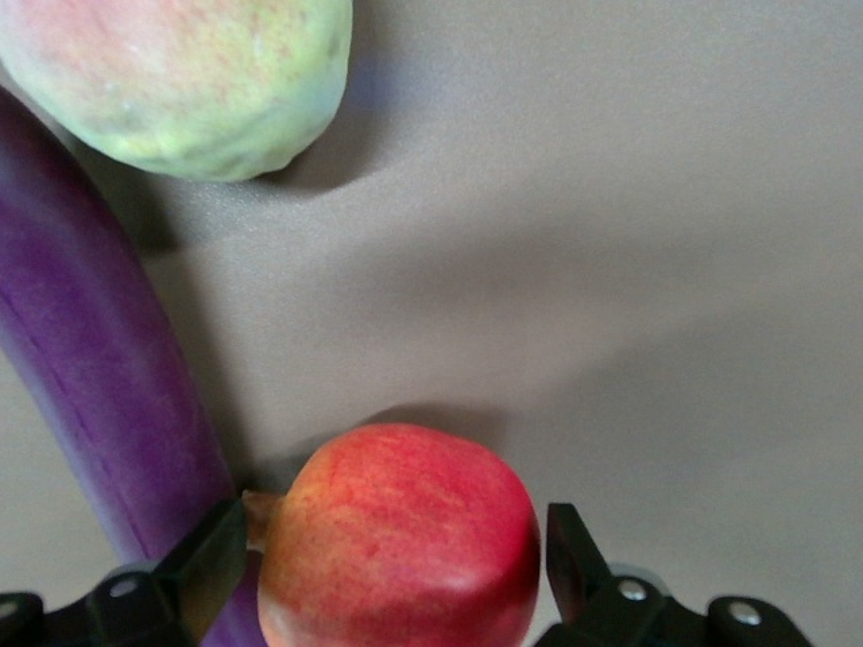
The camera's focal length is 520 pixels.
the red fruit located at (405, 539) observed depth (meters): 0.12
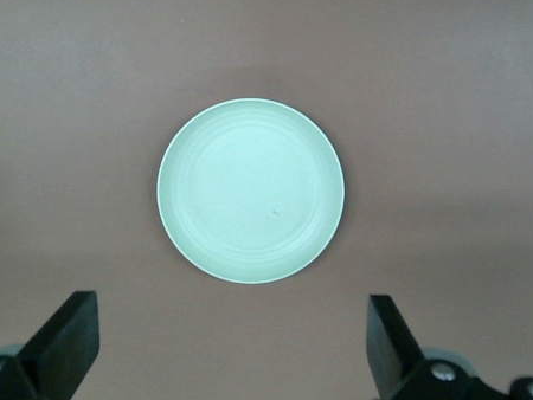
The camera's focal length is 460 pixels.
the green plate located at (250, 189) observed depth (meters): 0.57
